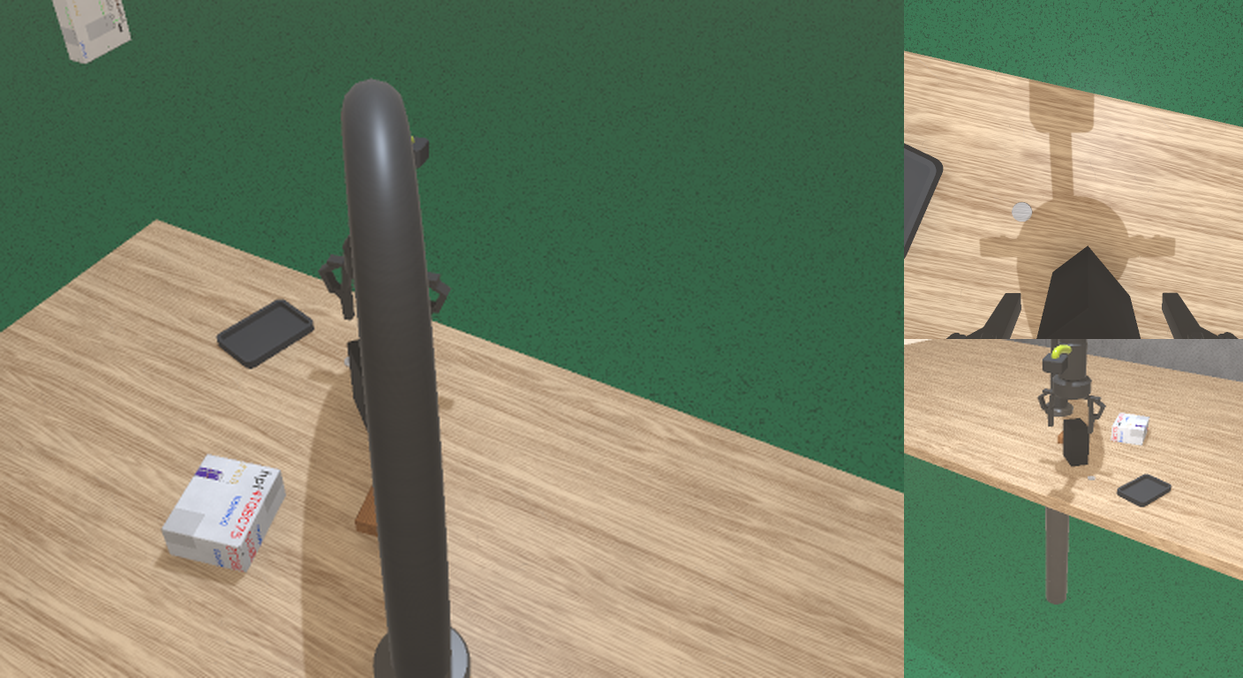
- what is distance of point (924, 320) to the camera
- I'd estimate 288 millimetres.
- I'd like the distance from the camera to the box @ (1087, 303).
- It's roughly 181 millimetres from the lens.
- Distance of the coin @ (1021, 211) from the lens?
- The depth is 264 millimetres.
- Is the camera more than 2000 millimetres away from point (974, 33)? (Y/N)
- N.
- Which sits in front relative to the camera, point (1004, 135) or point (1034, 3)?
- That would be point (1004, 135).
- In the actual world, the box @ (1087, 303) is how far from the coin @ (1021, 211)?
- Roughly 112 millimetres in a straight line.
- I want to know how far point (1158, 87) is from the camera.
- Its depth is about 1042 millimetres.
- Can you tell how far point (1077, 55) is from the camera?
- That's 1041 millimetres.
